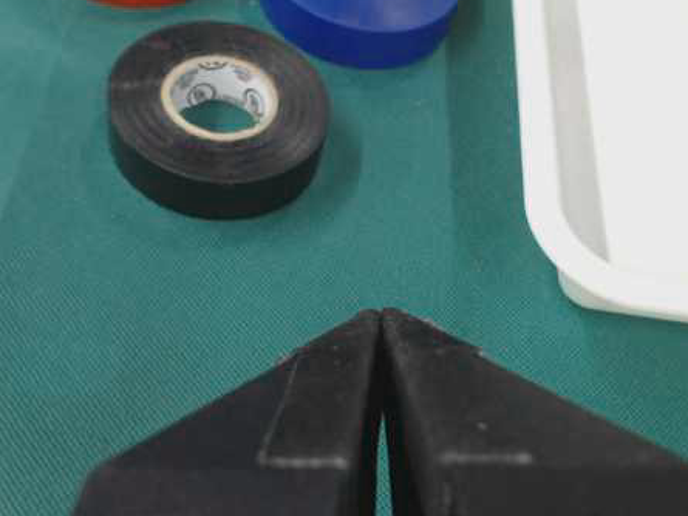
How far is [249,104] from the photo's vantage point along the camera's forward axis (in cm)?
31.1

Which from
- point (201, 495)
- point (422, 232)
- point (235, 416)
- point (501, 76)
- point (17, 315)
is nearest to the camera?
point (201, 495)

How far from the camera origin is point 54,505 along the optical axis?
0.761 feet

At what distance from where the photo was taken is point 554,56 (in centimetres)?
36.0

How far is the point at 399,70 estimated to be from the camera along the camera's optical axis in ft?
1.128

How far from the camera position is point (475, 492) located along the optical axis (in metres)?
0.077

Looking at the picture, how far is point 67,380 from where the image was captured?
252 mm

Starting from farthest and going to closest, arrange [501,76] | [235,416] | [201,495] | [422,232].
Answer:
[501,76]
[422,232]
[235,416]
[201,495]

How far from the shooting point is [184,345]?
0.264m

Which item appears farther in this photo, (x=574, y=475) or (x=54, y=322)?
(x=54, y=322)

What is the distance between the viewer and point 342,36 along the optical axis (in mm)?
330

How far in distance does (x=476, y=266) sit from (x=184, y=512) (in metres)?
0.230

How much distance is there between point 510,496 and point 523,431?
0.045 ft

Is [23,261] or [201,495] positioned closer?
[201,495]

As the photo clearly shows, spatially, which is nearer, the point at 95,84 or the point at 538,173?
the point at 538,173

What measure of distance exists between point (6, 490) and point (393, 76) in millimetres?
185

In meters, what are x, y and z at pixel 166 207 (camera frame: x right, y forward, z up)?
(-0.051, 0.289, 0.014)

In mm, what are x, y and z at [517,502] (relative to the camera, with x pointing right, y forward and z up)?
(13, 75, -19)

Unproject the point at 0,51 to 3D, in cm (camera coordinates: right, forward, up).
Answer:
(-10.6, 31.4, 6.4)

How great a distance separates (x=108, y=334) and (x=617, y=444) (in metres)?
0.196

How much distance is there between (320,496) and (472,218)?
23.9 cm

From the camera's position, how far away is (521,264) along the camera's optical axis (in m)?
0.303

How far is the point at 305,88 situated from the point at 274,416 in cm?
21.7
